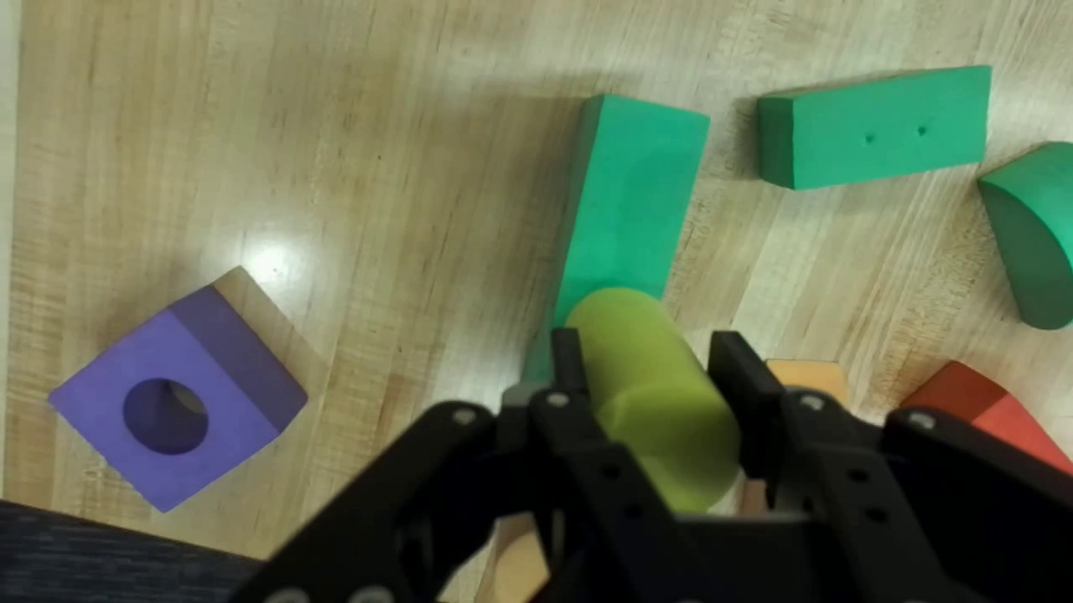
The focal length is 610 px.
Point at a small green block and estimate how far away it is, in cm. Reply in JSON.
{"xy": [881, 125], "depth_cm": 24.0}
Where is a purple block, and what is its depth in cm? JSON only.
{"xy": [227, 394], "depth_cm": 27.1}
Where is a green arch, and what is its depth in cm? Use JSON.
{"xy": [634, 201], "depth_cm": 21.0}
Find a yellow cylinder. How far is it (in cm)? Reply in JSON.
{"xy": [654, 418], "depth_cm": 14.4}
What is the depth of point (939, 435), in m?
0.11
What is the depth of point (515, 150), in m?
0.28
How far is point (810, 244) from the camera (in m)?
0.29
